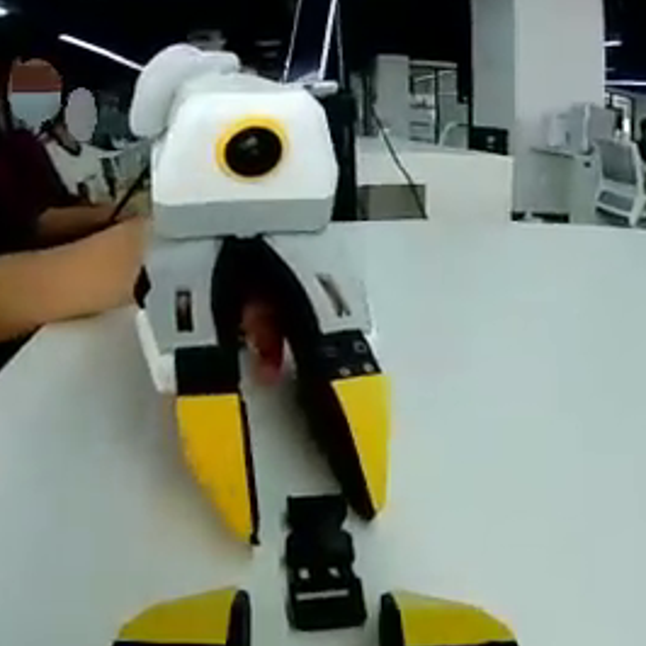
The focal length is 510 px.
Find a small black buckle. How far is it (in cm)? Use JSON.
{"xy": [326, 601], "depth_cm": 13.1}
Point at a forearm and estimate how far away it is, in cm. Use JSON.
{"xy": [27, 290], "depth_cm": 33.3}
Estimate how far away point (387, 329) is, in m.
0.309
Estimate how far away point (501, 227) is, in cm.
59.1
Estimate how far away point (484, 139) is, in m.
4.558
